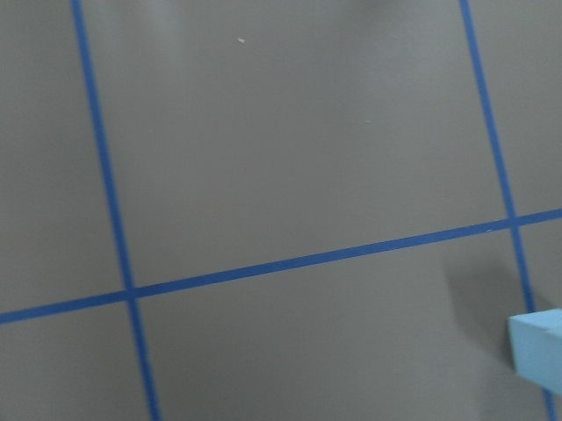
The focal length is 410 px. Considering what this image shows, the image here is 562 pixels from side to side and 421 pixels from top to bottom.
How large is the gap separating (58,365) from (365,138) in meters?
0.375

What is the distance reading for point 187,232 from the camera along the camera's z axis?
0.401 m

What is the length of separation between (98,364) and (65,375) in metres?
0.033

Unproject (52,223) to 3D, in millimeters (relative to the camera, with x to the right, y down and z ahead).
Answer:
(-219, 11, 391)

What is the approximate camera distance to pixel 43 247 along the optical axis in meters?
0.389

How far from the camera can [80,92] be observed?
39.7 cm

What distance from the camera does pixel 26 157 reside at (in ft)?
1.280

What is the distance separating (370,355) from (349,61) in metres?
0.302

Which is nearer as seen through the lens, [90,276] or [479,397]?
[90,276]

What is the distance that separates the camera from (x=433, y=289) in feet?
1.383

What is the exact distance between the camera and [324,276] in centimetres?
41.2

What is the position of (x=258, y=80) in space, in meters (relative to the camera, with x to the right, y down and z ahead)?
(-0.023, -0.134, 0.412)

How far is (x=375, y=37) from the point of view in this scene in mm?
424

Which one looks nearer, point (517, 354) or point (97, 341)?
point (97, 341)

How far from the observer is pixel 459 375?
1.380 feet

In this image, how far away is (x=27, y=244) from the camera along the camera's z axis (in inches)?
15.28

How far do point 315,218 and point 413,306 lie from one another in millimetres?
135

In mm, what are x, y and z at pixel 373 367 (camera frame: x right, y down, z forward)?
(94, 157, 413)

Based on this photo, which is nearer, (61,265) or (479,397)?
(61,265)

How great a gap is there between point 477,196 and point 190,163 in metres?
0.298

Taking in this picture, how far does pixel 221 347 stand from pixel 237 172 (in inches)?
6.86
